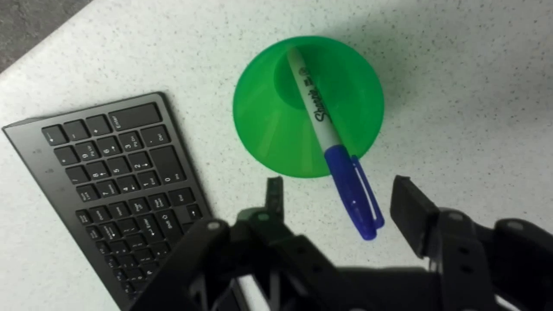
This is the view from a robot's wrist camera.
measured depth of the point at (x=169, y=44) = 232mm.
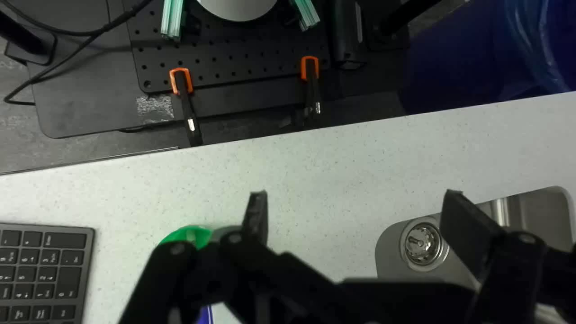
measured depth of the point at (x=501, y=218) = 518mm.
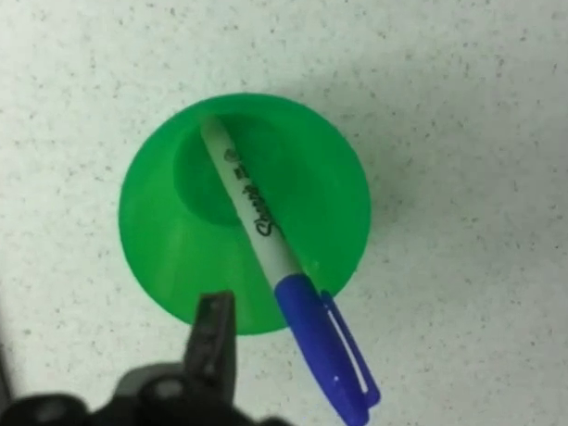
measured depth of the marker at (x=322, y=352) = 198mm.
